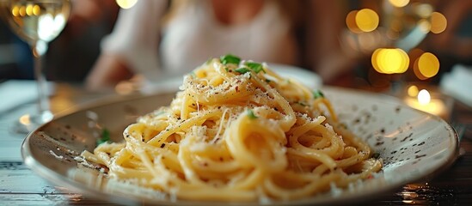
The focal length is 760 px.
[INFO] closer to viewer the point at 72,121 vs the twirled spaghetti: the twirled spaghetti
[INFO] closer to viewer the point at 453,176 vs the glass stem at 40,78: the point at 453,176
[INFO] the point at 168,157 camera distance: 54.3 centimetres
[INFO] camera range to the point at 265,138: 53.1 centimetres
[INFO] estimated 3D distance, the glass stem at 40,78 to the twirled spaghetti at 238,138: 29.4 centimetres
